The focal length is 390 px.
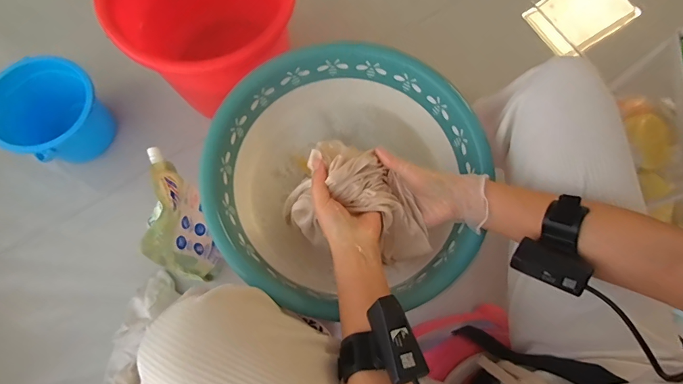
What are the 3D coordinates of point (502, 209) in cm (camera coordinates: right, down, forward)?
(18.4, 2.0, 43.6)

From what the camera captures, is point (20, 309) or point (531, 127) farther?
point (20, 309)

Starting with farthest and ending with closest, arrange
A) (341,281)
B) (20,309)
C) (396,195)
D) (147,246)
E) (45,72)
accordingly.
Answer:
(20,309) → (45,72) → (147,246) → (396,195) → (341,281)

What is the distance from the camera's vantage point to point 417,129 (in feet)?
2.017

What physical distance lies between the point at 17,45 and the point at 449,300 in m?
1.887

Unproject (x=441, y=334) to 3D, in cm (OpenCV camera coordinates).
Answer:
(16.9, 24.2, 65.3)

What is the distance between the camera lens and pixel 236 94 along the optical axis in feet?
1.707

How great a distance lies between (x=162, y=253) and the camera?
64.2cm

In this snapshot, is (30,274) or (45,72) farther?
(30,274)

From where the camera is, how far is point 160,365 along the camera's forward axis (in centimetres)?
33.5

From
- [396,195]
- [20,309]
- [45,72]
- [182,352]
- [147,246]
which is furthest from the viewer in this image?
[20,309]

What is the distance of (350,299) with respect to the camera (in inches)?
15.82

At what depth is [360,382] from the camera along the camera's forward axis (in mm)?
348

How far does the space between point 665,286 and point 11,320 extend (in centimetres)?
133.9

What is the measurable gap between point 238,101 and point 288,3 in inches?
11.10

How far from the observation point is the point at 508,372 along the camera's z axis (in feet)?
1.441

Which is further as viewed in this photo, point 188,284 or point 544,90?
point 188,284

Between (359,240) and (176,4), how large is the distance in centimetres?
62.8

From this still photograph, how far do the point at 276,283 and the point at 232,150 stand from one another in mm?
194

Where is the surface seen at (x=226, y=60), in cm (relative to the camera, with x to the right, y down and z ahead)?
(-19.8, -22.7, 67.7)

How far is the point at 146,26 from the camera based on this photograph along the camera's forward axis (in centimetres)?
74.8

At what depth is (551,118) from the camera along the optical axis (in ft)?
1.458

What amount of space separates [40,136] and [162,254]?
0.423 metres
